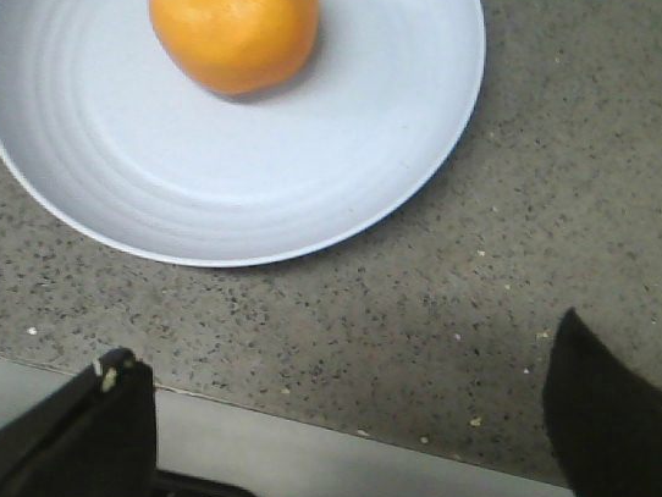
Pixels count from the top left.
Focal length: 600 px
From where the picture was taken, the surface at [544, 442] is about 10 inches away.
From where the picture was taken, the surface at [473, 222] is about 11 inches away.
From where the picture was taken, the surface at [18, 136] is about 10 inches away.
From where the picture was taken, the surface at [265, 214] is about 11 inches away.
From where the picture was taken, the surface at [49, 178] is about 10 inches away.
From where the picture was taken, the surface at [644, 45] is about 12 inches away.
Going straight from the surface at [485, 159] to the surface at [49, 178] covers 8 inches.
